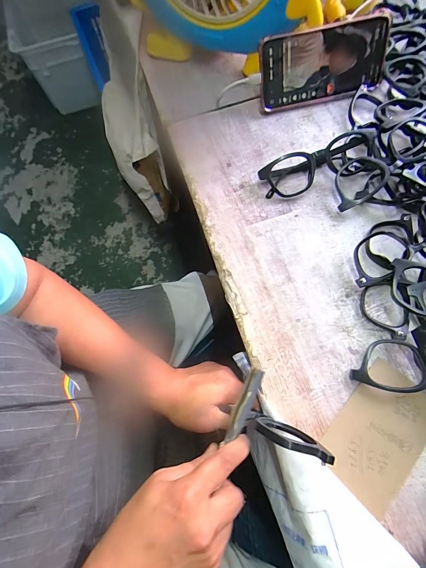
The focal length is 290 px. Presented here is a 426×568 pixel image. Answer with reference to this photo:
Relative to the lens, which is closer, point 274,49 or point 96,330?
point 96,330

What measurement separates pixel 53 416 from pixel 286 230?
0.289 meters

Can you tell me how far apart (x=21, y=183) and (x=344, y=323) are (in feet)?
4.947

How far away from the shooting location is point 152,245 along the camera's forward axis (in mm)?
1185

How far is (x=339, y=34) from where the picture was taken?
0.367m

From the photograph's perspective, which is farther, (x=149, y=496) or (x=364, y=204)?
(x=364, y=204)

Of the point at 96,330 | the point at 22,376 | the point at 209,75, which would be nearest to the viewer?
the point at 22,376

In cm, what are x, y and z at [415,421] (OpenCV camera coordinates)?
(18.8, 12.7, 26.9)

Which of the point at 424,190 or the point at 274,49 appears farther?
the point at 274,49

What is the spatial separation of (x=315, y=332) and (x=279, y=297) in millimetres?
51

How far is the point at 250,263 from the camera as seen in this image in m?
0.334

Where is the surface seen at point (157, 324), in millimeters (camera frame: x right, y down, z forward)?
(-94, 68, 496)

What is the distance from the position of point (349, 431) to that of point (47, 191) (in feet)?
4.788

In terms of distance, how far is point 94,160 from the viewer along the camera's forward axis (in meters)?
1.341

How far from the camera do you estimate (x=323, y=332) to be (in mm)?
302

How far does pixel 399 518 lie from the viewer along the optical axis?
0.245 m

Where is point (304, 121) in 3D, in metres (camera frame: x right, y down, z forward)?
(0.125, -0.221, 0.403)

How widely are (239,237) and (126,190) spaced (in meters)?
1.066

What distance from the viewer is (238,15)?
1.226ft

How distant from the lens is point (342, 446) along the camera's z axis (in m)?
0.266

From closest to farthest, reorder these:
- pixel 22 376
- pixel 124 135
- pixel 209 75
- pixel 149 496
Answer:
pixel 22 376 → pixel 149 496 → pixel 209 75 → pixel 124 135

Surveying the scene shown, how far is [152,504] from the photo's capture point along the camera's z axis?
0.212 m

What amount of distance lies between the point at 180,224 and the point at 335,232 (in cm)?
89.3
